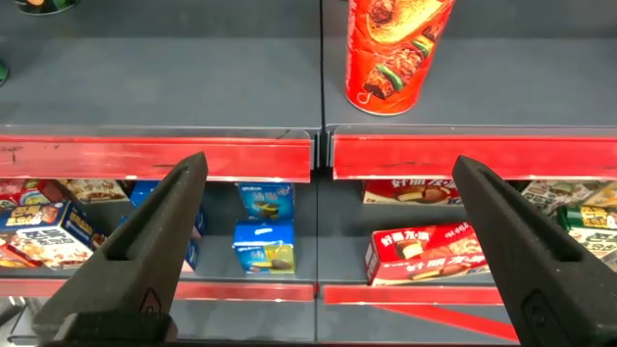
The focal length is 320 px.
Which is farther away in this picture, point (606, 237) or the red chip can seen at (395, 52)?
point (606, 237)

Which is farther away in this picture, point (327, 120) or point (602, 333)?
point (327, 120)

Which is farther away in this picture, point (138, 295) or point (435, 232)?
point (435, 232)

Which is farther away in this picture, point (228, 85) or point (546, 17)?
point (546, 17)

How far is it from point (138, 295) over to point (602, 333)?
0.097 meters

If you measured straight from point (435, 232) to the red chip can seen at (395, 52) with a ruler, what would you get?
0.403 meters

